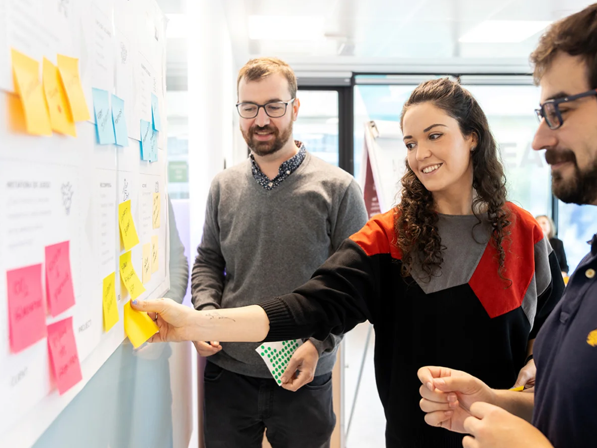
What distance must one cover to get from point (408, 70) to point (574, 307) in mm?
5508

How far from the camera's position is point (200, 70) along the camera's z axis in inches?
81.6

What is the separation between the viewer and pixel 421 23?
4.13 m

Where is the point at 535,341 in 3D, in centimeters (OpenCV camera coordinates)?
(39, 20, 83)

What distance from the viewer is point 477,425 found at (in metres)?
0.74

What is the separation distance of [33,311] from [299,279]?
1014 mm

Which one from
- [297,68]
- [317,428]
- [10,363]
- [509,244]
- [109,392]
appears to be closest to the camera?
[10,363]

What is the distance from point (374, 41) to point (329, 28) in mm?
642

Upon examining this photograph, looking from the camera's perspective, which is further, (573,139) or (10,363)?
(573,139)

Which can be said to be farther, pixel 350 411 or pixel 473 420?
pixel 350 411

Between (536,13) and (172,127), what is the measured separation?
355cm

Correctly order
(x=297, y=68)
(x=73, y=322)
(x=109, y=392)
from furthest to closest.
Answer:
(x=297, y=68)
(x=109, y=392)
(x=73, y=322)

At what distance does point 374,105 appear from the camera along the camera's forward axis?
6268mm

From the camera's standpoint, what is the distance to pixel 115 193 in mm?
895

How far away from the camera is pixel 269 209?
157cm

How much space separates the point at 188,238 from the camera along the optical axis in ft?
5.92

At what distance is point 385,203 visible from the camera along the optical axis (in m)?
3.48

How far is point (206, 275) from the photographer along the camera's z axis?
5.29 feet

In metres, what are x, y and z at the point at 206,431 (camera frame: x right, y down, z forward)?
(-0.29, 0.65, 1.62)

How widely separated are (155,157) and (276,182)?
488mm

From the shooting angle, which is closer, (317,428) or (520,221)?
(520,221)

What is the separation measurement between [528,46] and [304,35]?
7.37 ft

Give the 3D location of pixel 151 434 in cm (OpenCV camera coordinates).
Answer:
(-36, 51, 126)
